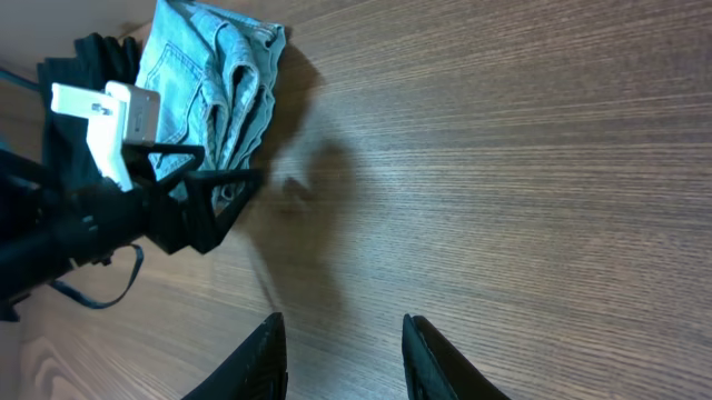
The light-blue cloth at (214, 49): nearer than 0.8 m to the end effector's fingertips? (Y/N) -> Y
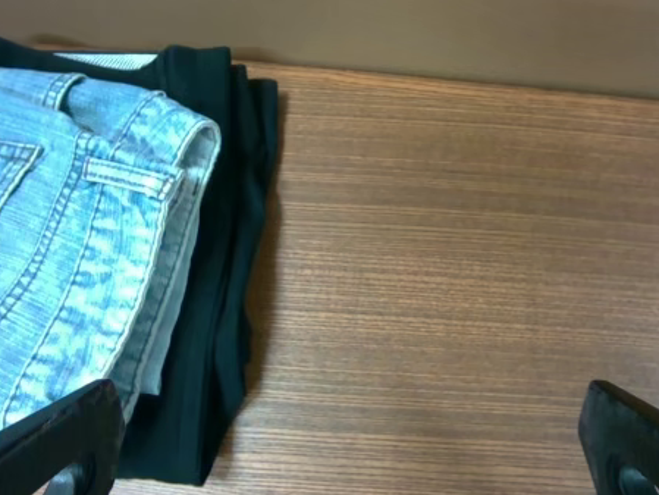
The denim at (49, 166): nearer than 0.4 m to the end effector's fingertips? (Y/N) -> Y
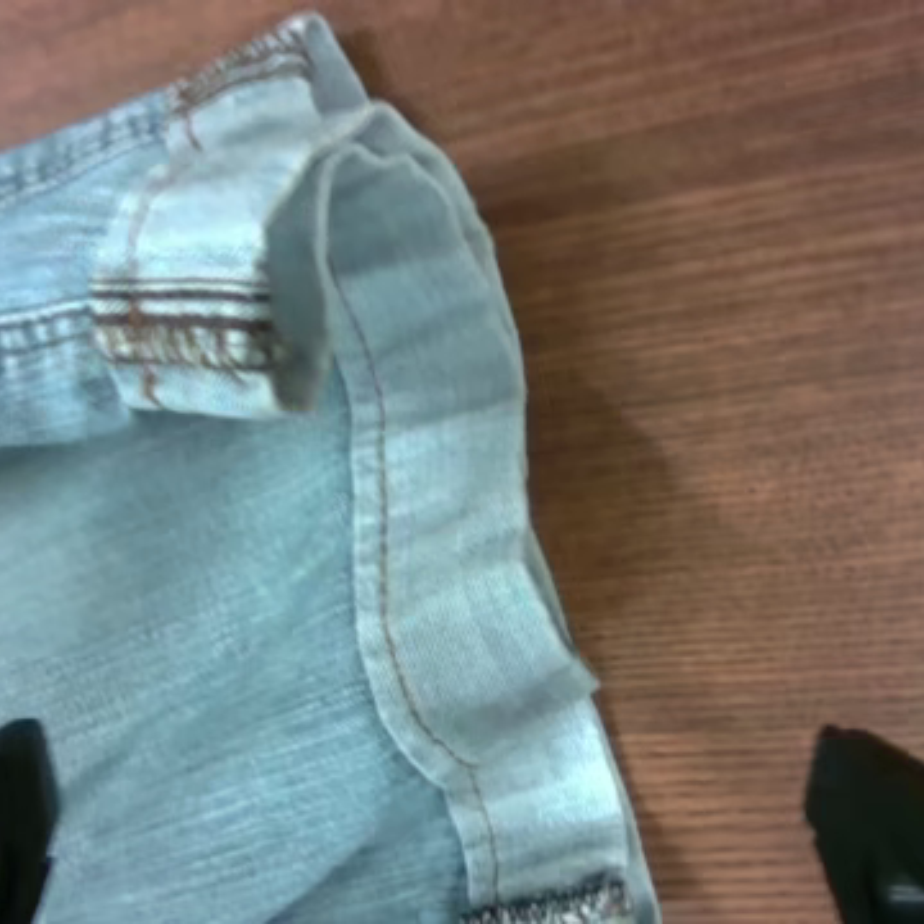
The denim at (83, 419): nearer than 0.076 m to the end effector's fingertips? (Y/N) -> N
